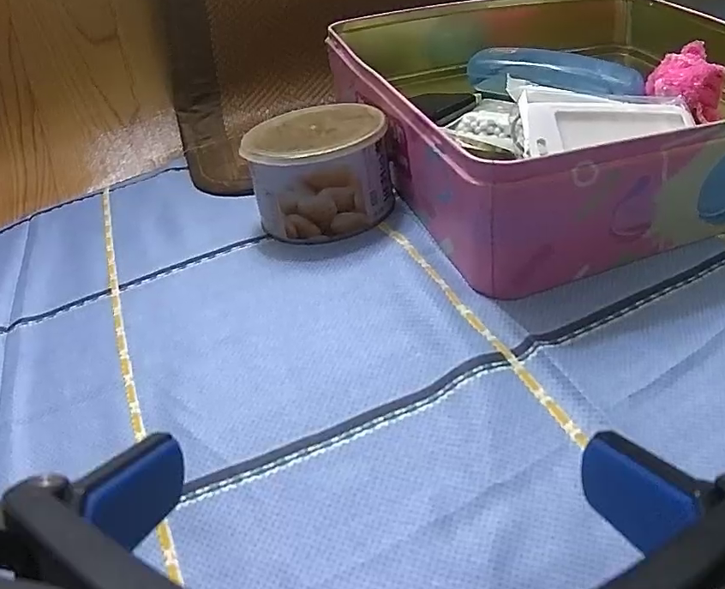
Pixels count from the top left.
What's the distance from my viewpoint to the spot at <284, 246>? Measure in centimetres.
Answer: approx. 33.9 centimetres
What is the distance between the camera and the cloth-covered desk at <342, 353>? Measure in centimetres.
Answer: approx. 26.2 centimetres
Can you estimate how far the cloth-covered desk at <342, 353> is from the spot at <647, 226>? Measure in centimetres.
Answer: approx. 15.1 centimetres
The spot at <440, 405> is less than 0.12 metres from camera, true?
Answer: no
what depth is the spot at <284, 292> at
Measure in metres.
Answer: approx. 0.305 metres
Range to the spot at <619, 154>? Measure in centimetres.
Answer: approx. 24.7 centimetres
